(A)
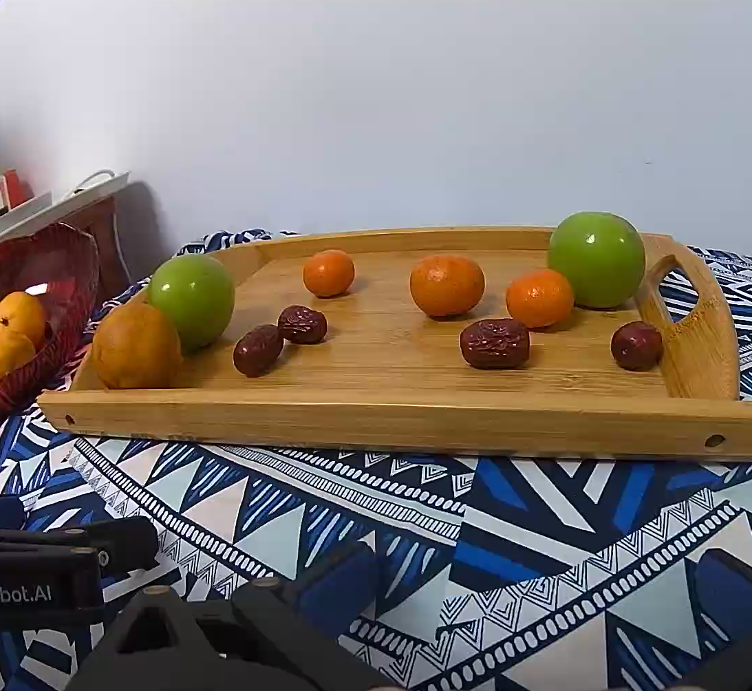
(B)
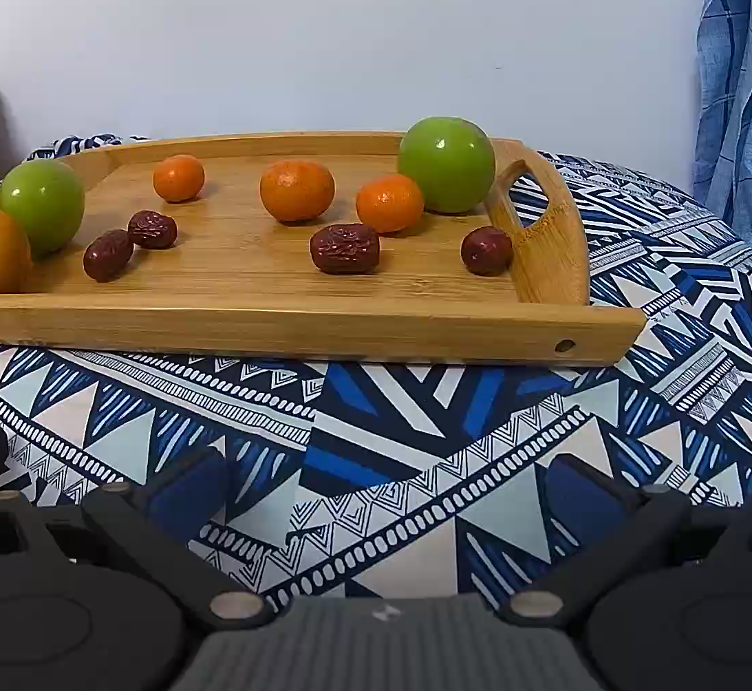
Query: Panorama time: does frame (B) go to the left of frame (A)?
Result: No
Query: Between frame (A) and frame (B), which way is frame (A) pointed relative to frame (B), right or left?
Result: Left
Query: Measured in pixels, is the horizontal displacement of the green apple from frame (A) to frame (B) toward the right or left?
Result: Left
